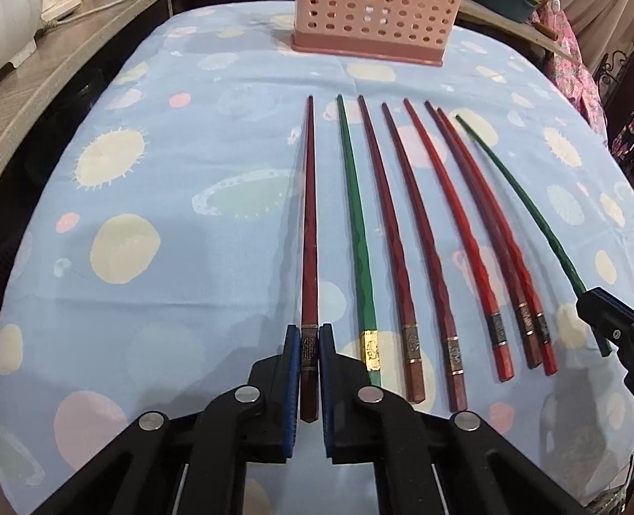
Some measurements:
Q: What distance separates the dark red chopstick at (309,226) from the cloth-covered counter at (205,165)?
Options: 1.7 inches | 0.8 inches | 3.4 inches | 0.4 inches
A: 3.4 inches
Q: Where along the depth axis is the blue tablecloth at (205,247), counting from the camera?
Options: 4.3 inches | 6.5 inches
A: 6.5 inches
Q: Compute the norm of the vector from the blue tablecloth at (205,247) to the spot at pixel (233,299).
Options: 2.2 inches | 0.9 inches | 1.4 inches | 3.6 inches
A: 1.4 inches
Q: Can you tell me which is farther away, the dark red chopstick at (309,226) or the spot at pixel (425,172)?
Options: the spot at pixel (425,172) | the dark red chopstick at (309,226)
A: the spot at pixel (425,172)
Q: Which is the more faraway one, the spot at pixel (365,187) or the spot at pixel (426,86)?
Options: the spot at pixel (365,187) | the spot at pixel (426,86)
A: the spot at pixel (426,86)
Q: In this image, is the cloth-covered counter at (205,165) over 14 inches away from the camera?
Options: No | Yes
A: No
